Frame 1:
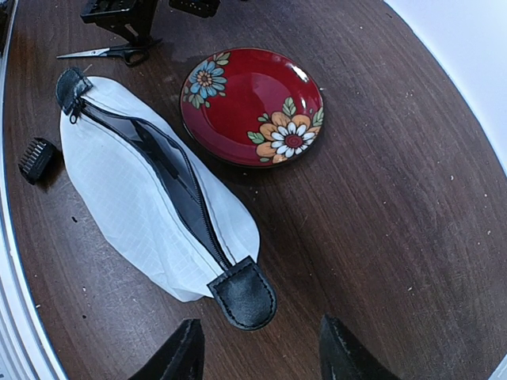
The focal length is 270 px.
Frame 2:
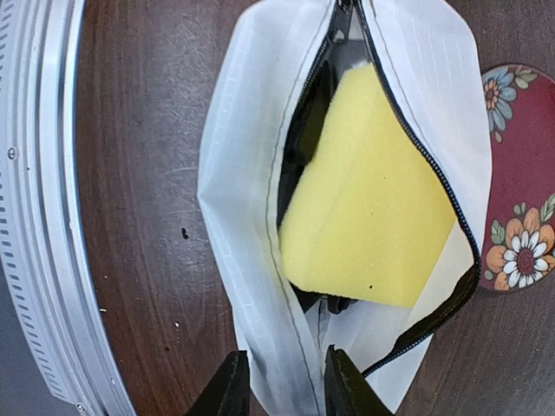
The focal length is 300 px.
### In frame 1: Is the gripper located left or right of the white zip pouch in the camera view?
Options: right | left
right

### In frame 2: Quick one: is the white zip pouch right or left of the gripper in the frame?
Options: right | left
right

